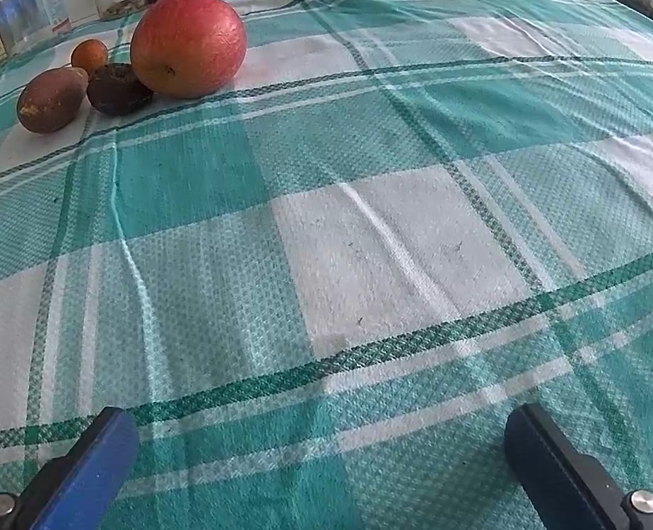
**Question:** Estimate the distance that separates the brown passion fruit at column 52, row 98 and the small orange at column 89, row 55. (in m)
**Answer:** 0.097m

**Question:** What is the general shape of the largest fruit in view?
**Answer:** Roughly round

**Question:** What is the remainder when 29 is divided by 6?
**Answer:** Five

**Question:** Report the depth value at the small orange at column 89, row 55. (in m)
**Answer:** 0.283m

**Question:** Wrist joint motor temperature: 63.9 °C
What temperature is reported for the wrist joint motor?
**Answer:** 63.9 °C

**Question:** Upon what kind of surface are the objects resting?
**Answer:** A checked green and white cloth

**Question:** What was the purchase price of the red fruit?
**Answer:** The price of the red fruit cannot be determined from the photo.

